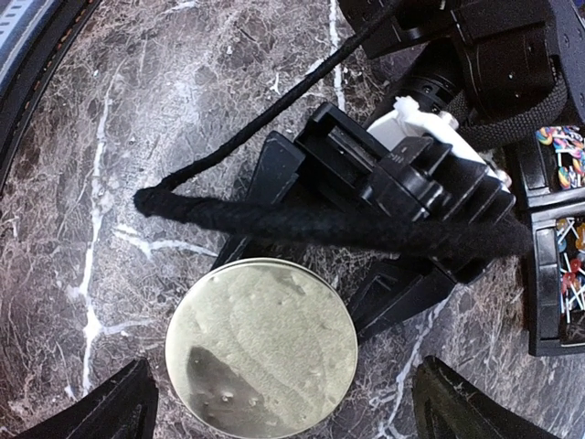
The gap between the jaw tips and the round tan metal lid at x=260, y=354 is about 2.8cm.
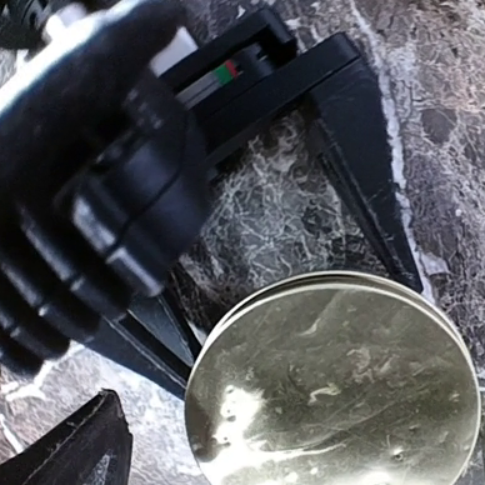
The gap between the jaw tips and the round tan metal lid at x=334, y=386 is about 1.3cm.
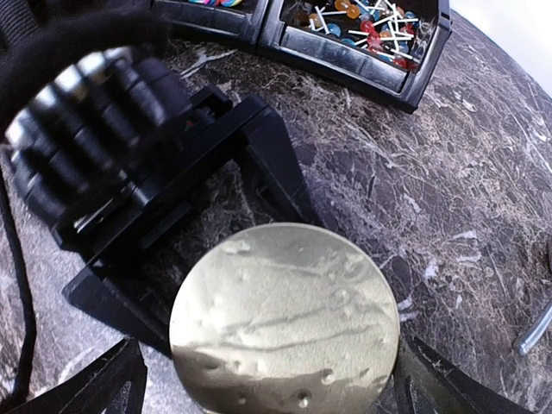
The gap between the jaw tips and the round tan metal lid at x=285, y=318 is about 1.5cm.
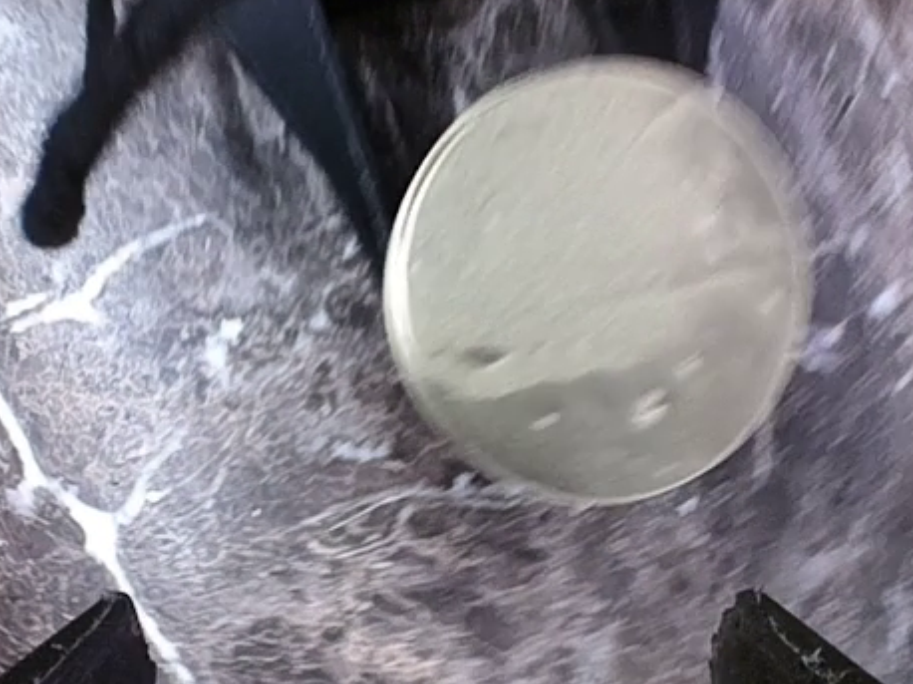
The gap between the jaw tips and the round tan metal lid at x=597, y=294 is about 6.4cm.
